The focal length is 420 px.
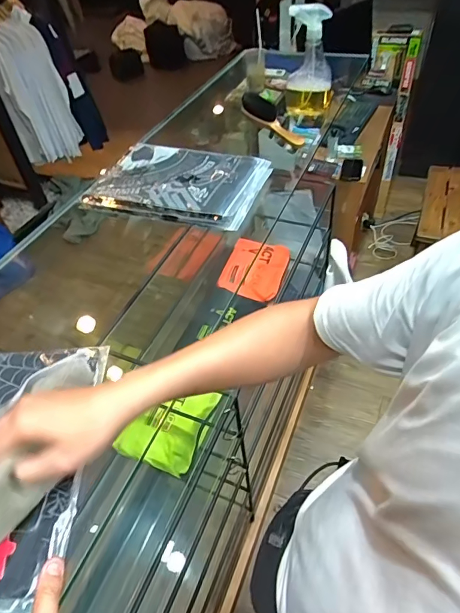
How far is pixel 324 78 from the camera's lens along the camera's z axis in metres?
0.90

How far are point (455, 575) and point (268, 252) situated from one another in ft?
4.38

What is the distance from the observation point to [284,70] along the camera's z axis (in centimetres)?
147.4

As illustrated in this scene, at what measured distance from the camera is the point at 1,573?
1.213 ft

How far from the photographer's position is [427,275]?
12.65 inches

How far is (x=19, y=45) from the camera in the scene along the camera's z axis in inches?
88.17

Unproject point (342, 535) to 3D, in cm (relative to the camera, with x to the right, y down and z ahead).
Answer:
(10.4, 21.1, 38.4)

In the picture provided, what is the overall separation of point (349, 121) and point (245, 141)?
1.530 feet

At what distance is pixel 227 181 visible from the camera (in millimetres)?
752

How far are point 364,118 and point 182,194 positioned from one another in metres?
1.33

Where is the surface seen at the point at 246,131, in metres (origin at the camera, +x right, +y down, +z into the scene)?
(0.061, -0.650, 1.547)

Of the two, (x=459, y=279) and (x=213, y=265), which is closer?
(x=459, y=279)

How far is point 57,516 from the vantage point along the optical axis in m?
0.40

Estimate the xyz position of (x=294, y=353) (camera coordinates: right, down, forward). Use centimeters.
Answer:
(7.1, 5.2, 46.0)

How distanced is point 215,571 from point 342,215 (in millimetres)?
1344

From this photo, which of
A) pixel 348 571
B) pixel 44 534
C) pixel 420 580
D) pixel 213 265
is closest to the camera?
pixel 420 580

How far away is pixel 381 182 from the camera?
2.25m

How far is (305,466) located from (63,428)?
137.8 cm

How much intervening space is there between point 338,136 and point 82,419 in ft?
5.01

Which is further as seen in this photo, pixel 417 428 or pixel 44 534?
pixel 44 534

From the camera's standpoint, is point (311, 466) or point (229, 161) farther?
point (311, 466)

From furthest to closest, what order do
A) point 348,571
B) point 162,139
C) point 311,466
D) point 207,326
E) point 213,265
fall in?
point 162,139 > point 311,466 > point 213,265 > point 207,326 > point 348,571

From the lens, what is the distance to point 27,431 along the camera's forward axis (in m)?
0.36
